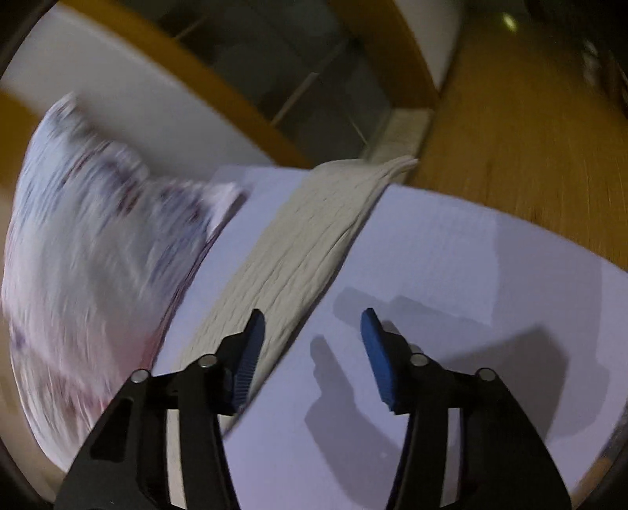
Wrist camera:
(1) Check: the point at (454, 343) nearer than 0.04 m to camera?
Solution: no
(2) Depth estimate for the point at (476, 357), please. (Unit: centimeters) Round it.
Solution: about 9 cm
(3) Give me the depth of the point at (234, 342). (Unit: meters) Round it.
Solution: about 0.09 m
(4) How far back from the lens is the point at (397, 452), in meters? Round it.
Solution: about 0.09 m
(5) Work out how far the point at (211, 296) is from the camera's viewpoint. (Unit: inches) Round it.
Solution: about 10 in
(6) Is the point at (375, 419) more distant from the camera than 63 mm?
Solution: yes
